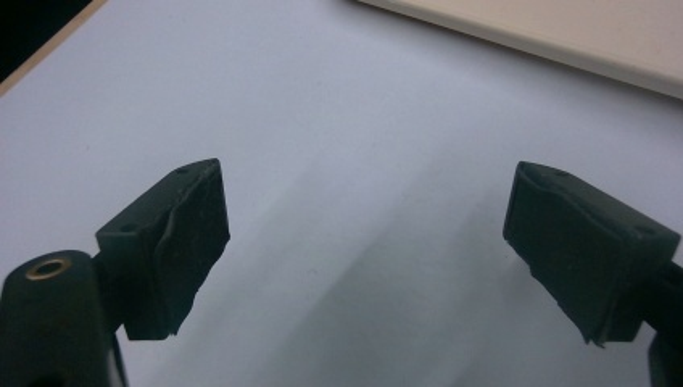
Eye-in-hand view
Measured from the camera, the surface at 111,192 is 0.181 m away.
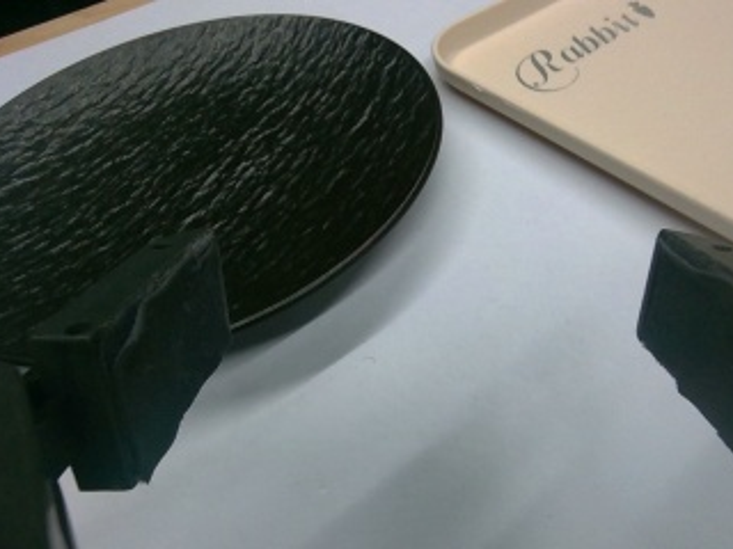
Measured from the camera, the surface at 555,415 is 0.130 m away.
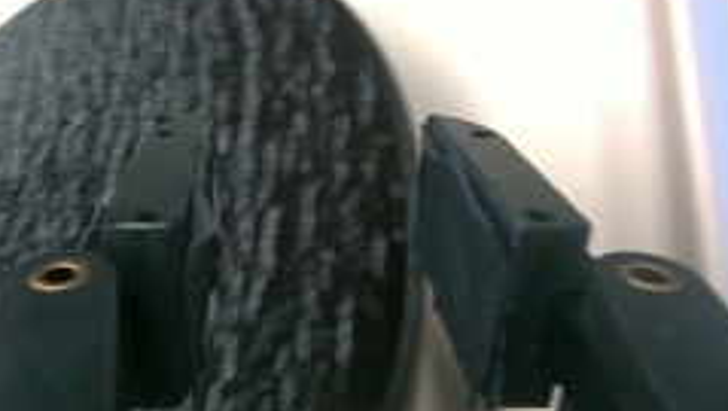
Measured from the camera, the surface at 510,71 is 0.153 m away.
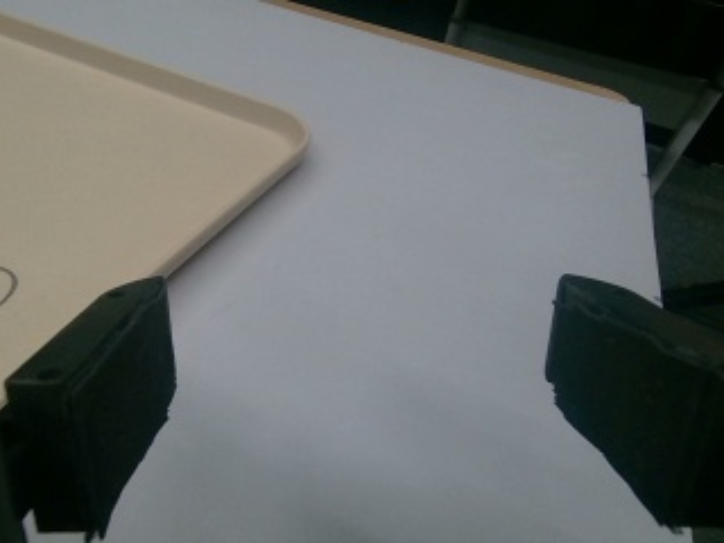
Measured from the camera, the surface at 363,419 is 0.153 m away.
